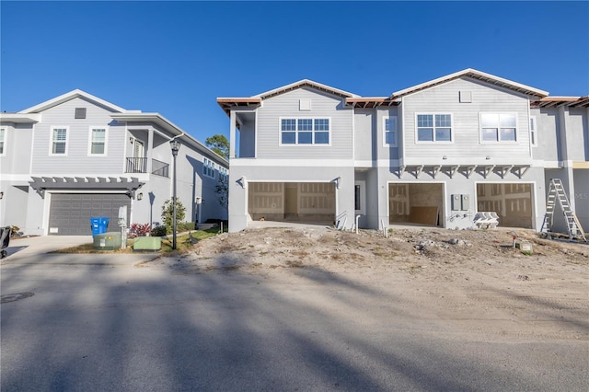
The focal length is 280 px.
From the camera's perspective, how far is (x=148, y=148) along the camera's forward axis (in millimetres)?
15492

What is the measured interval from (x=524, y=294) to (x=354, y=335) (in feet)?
14.0

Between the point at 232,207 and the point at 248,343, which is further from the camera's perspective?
the point at 232,207

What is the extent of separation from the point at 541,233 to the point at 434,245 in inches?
315

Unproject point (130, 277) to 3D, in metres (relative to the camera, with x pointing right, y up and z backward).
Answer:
(-4.29, -2.13, -7.21)

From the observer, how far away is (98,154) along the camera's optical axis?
15.7 metres

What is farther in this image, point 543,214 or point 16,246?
point 543,214

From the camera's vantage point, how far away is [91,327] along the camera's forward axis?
414cm

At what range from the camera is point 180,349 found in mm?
3482

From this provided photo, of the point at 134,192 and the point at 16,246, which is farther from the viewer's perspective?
the point at 134,192

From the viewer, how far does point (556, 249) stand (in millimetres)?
10148

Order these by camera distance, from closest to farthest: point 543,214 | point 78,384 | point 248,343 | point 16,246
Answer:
point 78,384 → point 248,343 → point 16,246 → point 543,214

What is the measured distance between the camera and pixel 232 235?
12953 mm

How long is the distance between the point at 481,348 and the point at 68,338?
5.48 metres

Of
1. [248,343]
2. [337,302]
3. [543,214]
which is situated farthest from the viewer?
[543,214]

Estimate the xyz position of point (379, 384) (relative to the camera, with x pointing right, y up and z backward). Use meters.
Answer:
(0.86, -1.90, -2.79)

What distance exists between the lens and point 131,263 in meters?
8.74

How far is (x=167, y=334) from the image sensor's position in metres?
3.90

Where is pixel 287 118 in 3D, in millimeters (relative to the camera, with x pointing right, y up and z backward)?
(-376, 4235, -15039)

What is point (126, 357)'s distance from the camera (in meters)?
3.27

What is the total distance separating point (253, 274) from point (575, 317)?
644 cm

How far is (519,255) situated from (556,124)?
10779mm

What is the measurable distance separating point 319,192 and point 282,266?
13468 millimetres
